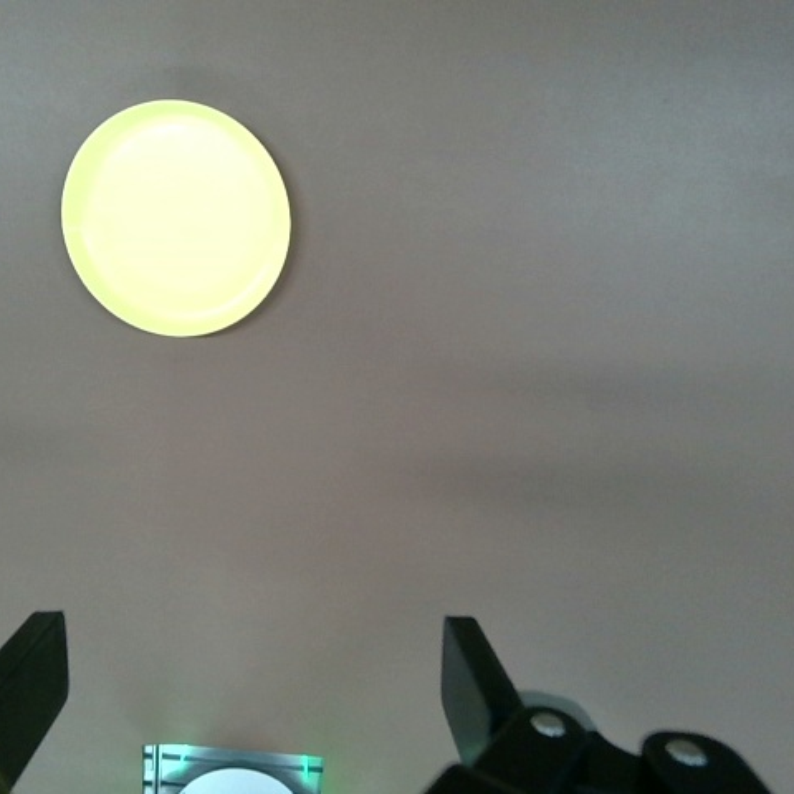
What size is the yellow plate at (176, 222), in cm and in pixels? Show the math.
Physical span ≈ 18.5 cm
Edges: (92, 134), (259, 301)
Apparent span = sqrt((259 - 92)^2 + (301 - 134)^2) = 236 px
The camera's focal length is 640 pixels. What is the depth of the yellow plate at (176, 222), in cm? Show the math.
Depth = focal length * physical span / apparent span = 640 * 18.5 / 236 = 50.2 cm
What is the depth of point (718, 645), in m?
0.64
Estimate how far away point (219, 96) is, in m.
0.50
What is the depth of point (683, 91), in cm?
49.6
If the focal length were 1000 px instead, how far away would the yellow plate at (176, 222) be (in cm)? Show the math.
Depth = focal length * physical span / apparent span = 1000 * 18.5 / 236 = 78.4 cm
